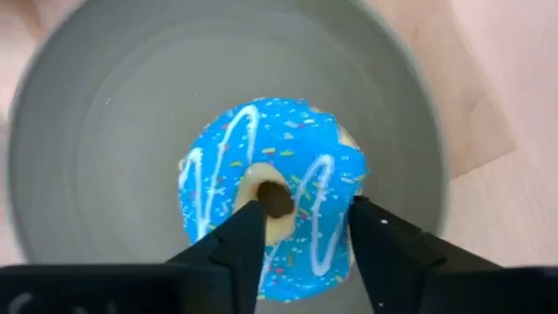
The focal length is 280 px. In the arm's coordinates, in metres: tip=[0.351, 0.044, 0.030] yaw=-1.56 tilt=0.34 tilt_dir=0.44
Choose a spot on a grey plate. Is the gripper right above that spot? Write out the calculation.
Grey plate: at (148, 64)
Spot straight below the gripper: (307, 206)
Gap right in the picture ≈ -0.081 m
Gap up in the picture ≈ 0.064 m
Picture right, in the arm's axes = (cos(yaw), sin(yaw)) = (cos(-1.56), sin(-1.56)) = (0.011, -1.000)
Picture up, in the arm's axes = (-sin(yaw), cos(yaw)) = (1.000, 0.011)
Move = gap right · picture right + gap up · picture up = -0.081 · (0.011, -1.000) + 0.064 · (1.000, 0.011) = (0.063, 0.082) m
Goal = tip + move = (0.351, 0.044) + (0.063, 0.082) = (0.414, 0.126) m
Length of the move = √(0.063² + 0.082²) = 0.103 m
Lined up (within 0.02 m)? 0.103 ≥ 0.02, so no
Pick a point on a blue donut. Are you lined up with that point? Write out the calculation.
Blue donut: at (275, 132)
Spot straight below the gripper: (307, 206)
Gap right in the picture ≈ -0.012 m
Gap up in the picture ≈ 0.028 m
Picture right, in the arm's axes = (cos(yaw), sin(yaw)) = (cos(-1.56), sin(-1.56)) = (0.011, -1.000)
Picture up, in the arm's axes = (-sin(yaw), cos(yaw)) = (1.000, 0.011)
Move = gap right · picture right + gap up · picture up = -0.012 · (0.011, -1.000) + 0.028 · (1.000, 0.011) = (0.028, 0.012) m
Goal = tip + move = (0.351, 0.044) + (0.028, 0.012) = (0.379, 0.056) m
Length of the move = √(0.028² + 0.012²) = 0.030 m
Lined up (within 0.02 m)? 0.030 ≥ 0.02, so no
